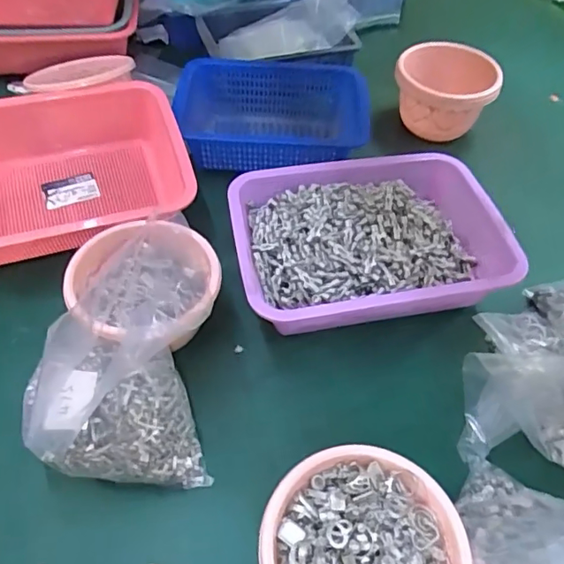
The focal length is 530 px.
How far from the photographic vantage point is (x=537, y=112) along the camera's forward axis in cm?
90.2

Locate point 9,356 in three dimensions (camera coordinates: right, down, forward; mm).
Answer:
(-291, 80, 566)

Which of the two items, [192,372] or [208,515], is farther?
[192,372]

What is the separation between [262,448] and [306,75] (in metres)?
0.54

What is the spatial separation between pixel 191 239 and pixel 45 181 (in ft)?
0.88

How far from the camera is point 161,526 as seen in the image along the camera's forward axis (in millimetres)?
484

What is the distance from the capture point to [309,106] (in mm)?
815

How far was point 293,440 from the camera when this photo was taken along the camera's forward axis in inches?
20.81

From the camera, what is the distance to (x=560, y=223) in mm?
842

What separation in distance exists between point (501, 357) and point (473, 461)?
10.4cm

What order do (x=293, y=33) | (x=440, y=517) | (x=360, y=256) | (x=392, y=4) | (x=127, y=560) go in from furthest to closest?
(x=392, y=4) → (x=293, y=33) → (x=360, y=256) → (x=127, y=560) → (x=440, y=517)

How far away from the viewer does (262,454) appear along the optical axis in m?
0.52

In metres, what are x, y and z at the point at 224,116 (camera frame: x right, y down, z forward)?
(-0.090, -0.258, 0.826)

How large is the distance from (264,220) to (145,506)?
1.062 ft

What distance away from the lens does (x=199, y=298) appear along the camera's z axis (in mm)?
552

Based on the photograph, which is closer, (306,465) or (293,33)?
(306,465)

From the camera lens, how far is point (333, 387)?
557 mm

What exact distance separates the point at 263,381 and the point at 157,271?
16.1 cm

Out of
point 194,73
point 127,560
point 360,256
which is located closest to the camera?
point 127,560

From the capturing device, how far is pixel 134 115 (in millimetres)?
703

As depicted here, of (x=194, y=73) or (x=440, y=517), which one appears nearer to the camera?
(x=440, y=517)

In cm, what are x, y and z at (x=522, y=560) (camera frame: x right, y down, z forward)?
(19.2, 22.1, 42.2)

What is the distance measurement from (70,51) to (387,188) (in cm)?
53.5
